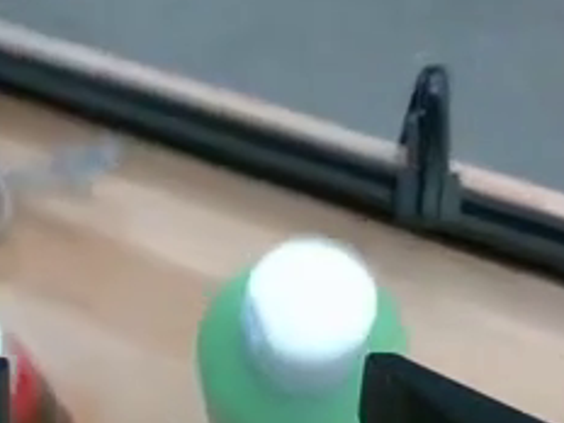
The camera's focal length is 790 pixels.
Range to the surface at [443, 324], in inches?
Approx. 13.4 inches.

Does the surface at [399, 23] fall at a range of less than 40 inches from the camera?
Nope.

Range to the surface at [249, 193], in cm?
Approx. 37.0 centimeters.

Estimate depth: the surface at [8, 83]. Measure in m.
Approx. 0.386 meters.

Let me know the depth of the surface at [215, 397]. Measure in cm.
Approx. 18.3 centimeters.

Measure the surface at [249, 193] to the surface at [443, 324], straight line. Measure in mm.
Approx. 103 millimeters.

